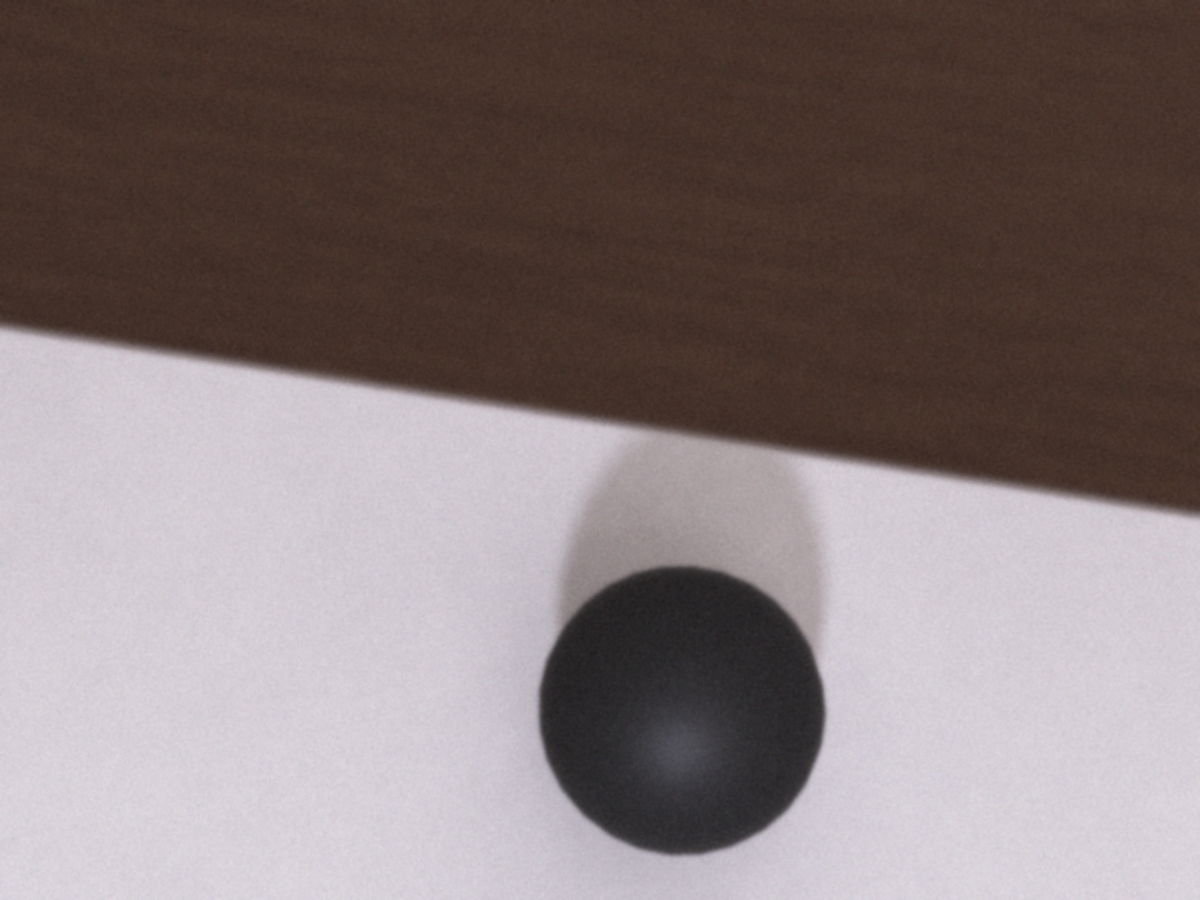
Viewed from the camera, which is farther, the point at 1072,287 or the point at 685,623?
the point at 1072,287

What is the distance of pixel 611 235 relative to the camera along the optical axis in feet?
3.788

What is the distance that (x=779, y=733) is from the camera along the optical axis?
0.747 ft

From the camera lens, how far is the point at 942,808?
0.845ft

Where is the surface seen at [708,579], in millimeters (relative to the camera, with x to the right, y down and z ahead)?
(15, 17, 237)

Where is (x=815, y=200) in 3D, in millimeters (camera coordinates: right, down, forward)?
(144, -166, 1171)

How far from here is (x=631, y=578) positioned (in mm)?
240

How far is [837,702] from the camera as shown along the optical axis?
26.6cm

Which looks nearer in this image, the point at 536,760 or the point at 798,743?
the point at 798,743

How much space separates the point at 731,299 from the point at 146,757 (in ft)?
2.939

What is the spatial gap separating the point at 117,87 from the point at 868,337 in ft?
1.778

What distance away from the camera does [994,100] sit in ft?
3.987

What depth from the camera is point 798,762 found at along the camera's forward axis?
0.232 meters

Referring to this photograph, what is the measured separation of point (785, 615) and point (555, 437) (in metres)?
0.064

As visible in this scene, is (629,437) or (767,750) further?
(629,437)

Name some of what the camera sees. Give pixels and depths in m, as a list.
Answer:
- ball [681, 710]: 0.224 m

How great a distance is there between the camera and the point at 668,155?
118.8cm

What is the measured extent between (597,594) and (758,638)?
0.082 ft
